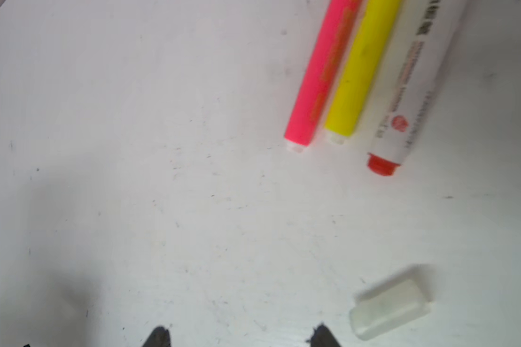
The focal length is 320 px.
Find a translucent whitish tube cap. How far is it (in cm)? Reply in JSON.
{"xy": [390, 309], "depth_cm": 15.5}
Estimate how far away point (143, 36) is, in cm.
28.6
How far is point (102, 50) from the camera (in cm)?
32.7
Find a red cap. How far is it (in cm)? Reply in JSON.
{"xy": [377, 164], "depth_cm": 15.4}
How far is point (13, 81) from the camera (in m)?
0.473
